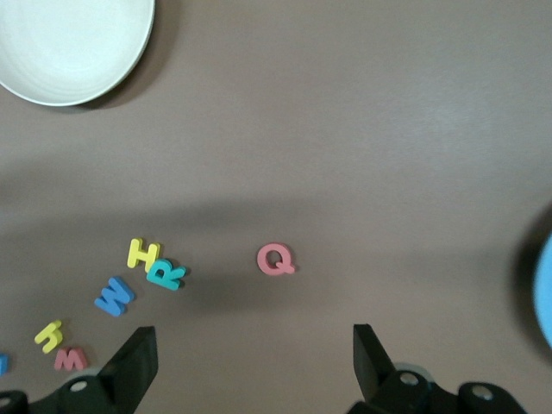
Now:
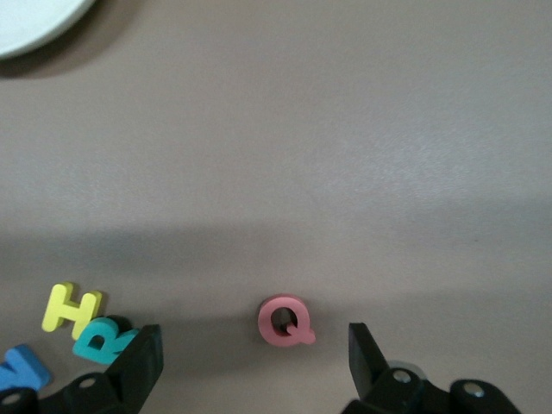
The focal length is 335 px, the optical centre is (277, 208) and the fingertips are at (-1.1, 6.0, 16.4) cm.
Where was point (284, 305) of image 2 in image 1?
[274, 248]
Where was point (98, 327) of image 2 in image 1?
[160, 264]
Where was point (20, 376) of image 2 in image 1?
[118, 294]
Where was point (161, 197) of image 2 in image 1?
[192, 182]
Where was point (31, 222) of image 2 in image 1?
[114, 200]
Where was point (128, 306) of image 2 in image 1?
[177, 251]
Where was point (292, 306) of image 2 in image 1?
[279, 249]
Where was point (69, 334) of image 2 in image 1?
[143, 269]
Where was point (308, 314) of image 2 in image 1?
[289, 254]
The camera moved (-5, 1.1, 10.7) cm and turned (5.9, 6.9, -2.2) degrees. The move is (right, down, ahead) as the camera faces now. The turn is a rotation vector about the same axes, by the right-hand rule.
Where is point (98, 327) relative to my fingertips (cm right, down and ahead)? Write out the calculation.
In image 1: (160, 264)
Lens distortion: small
With the camera's turn undone = (160, 264) rotated by (-5.9, -6.9, 2.2) degrees = (106, 298)
Shift in y = 298 - 327 = -29 px
Pixels from centre = 298 - 208 = 90 px
Depth = (focal length * move down - pixels from centre * move ahead) / shift = (335 * 1.1 - 90 * 10.7) / (-29) = (368.5 - 963) / (-29) = -594.5 / (-29) = 20.5 cm
Right of the camera ~ -11.1 cm
Down from the camera ~ 7.4 cm
Offset = (right, down, depth) - fingertips = (-11.1, 7.4, 20.5) - (-1.1, 6.0, 16.4) = (-10.0, 1.4, 4.1) cm
If I closed now, would that point be between the fingertips? no
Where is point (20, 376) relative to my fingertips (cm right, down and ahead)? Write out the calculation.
In image 1: (118, 294)
Lens distortion: small
With the camera's turn undone = (118, 294) rotated by (-5.9, -6.9, 2.2) degrees = (54, 332)
Shift in y = 332 - 376 = -44 px
Pixels from centre = 332 - 208 = 124 px
Depth = (focal length * move down - pixels from centre * move ahead) / shift = (335 * 1.1 - 124 * 10.7) / (-44) = (368.5 - 1326.8) / (-44) = -958.3 / (-44) = 21.8 cm
Right of the camera ~ -16.9 cm
Down from the camera ~ 11.1 cm
Offset = (right, down, depth) - fingertips = (-16.9, 11.1, 21.8) - (-1.1, 6.0, 16.4) = (-15.8, 5.1, 5.4) cm
If I closed now, would that point be between the fingertips? no
